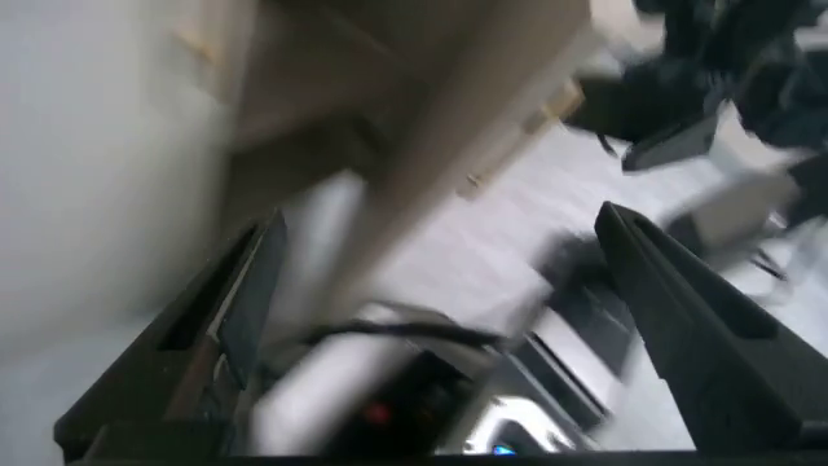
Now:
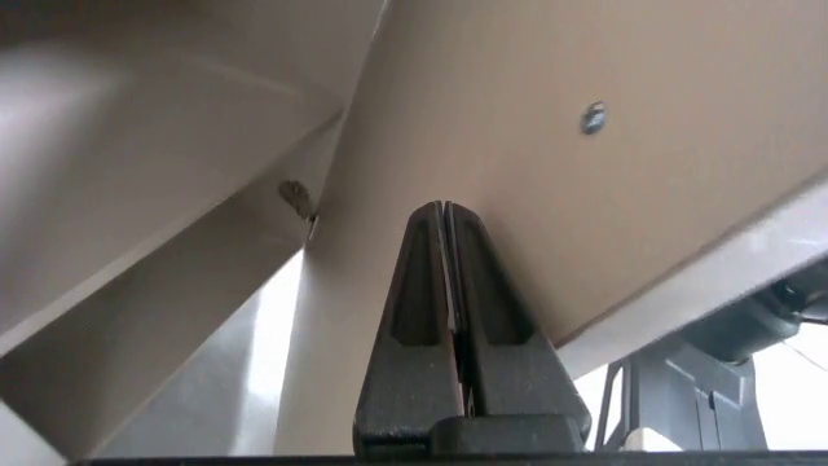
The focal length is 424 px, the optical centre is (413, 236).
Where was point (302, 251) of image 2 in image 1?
[368, 173]
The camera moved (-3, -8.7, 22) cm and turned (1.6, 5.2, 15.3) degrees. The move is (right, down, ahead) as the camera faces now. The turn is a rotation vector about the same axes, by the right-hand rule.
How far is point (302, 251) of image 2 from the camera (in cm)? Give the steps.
Same point in image 1: (368, 173)
Lens distortion: small
With the camera's turn undone = (368, 173) rotated by (-1.6, -5.2, -15.3) degrees = (316, 203)
Parallax in y = 203 − 251 = -48 px
Pixels from centre = 203 − 236 = -33 px
Depth = (focal length × move down − pixels from centre × move ahead) / parallax = (424 × (-8.7) − (-33) × 22) / (-48) = (-3688.8 − (-726)) / (-48) = -2962.8 / (-48) = 61.7 cm
